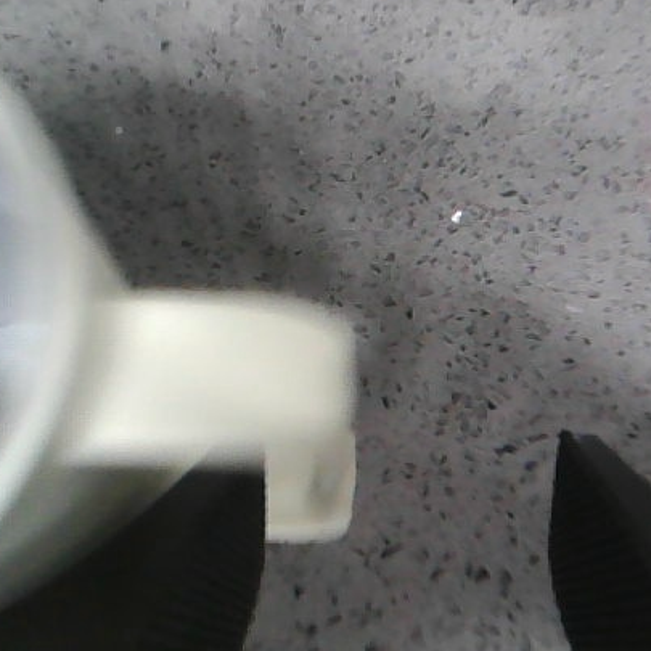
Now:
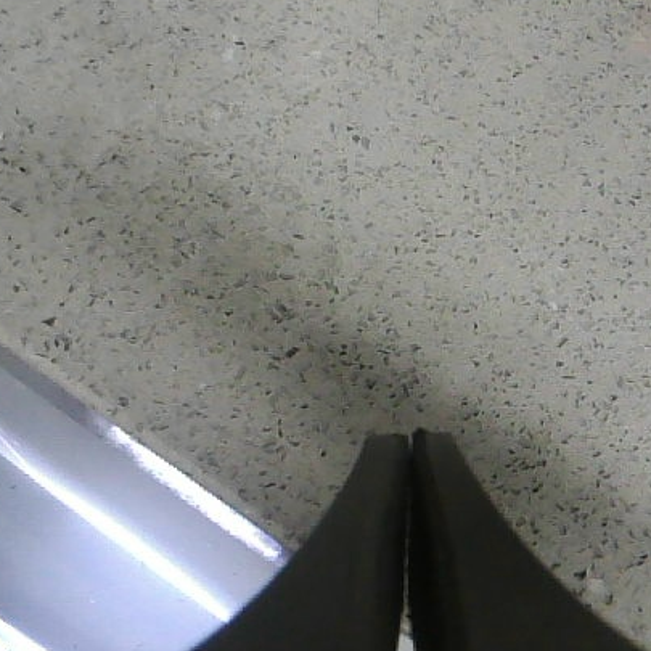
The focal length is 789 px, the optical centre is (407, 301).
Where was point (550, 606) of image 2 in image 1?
on the gripper
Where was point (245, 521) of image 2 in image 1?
out of view
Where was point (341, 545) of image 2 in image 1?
on the gripper
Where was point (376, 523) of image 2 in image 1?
on the gripper
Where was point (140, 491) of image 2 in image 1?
out of view
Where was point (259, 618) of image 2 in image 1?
on the gripper
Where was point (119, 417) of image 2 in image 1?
out of view
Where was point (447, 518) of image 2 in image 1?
on the gripper
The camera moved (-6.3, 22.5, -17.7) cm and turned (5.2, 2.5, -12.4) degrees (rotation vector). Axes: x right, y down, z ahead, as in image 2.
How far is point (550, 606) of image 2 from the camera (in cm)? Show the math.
Match in image 1: it moves with the camera, so can't triangulate
Depth by eye ~ 7.1 cm
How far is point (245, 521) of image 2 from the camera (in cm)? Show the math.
Match in image 1: out of view, so can't triangulate
Depth by eye ~ 20.3 cm
